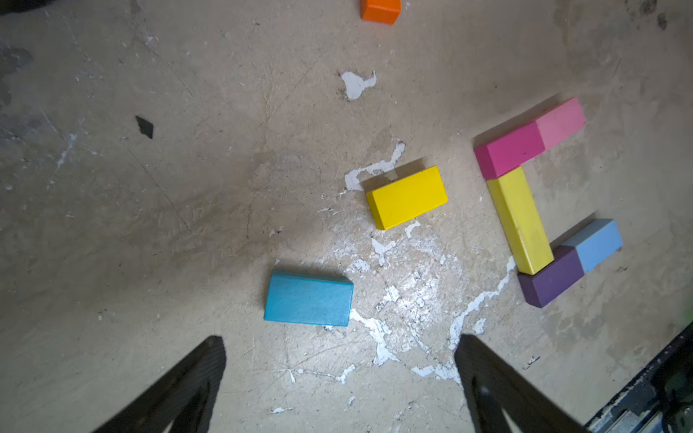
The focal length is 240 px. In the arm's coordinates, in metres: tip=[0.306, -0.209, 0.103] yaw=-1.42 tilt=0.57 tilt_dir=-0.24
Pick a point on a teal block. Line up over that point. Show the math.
Teal block: pixel (307, 298)
Spot straight below the gripper: (318, 296)
Error right in the image ≈ -0.007 m
Error up in the image ≈ -0.001 m
Image right, in the arm's axes = (cos(yaw), sin(yaw)) = (cos(-1.42), sin(-1.42)) = (0.150, -0.989)
Image up, in the arm's axes = (-sin(yaw), cos(yaw)) = (0.989, 0.150)
Move = error right × image right + error up × image up = -0.007 × (0.150, -0.989) + (-0.001) × (0.989, 0.150) = (-0.002, 0.007) m
Goal = tip + move = (0.306, -0.209) + (-0.002, 0.007) = (0.304, -0.202) m
Length of the move = √((-0.002)² + 0.007²) = 0.007 m
Lined up before moving (within 0.02 m)? 0.007 < 0.02, so yes
